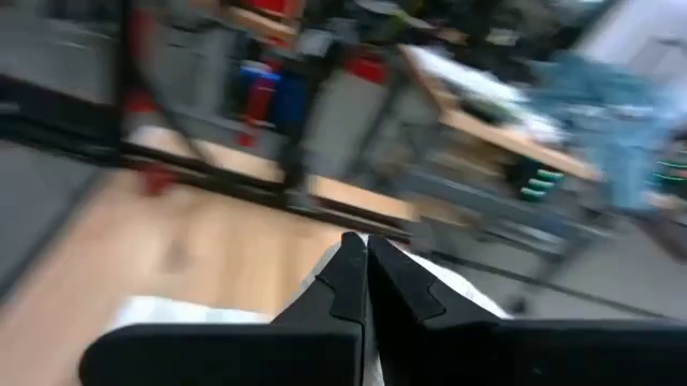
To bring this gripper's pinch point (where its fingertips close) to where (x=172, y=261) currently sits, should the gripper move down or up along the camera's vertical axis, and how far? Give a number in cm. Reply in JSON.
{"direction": "down", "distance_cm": 10.3}

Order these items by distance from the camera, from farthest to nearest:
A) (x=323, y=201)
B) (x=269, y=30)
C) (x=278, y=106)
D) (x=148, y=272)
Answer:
(x=278, y=106) → (x=269, y=30) → (x=323, y=201) → (x=148, y=272)

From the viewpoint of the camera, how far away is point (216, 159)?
861 millimetres

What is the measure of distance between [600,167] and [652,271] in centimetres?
288.1

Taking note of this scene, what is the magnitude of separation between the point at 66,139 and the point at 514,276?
7.920 feet

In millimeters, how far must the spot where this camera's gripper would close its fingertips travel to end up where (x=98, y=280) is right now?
608

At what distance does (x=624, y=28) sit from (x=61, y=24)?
14.553 feet

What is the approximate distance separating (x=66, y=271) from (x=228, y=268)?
249 millimetres

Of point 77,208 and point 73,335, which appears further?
point 77,208

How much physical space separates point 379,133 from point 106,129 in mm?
1367

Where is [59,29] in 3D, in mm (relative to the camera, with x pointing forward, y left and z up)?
(2301, 1875, 1095)

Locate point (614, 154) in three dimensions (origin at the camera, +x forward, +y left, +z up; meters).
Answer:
(1.432, -1.133, 0.162)

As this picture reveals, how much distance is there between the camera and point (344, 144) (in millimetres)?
2695

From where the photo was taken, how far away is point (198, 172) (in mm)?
798

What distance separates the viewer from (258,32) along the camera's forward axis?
6.297ft

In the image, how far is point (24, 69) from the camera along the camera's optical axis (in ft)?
6.174

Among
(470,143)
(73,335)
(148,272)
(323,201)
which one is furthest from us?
(470,143)

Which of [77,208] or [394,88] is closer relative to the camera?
[77,208]

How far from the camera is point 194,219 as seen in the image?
2.361 ft

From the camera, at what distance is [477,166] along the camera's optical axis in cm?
149.3

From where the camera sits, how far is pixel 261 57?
213.3 centimetres

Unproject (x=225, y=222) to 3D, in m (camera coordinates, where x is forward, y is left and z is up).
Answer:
(0.746, 0.246, -0.061)

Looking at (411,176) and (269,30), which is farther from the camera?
(269,30)

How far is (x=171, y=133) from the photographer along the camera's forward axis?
2.860 ft

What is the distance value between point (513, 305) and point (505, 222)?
0.696 metres

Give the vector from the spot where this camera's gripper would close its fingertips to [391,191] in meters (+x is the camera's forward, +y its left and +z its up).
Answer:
(1.385, -0.202, 0.029)

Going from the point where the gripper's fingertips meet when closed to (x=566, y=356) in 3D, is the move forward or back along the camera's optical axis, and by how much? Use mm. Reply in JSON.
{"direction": "back", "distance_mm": 72}
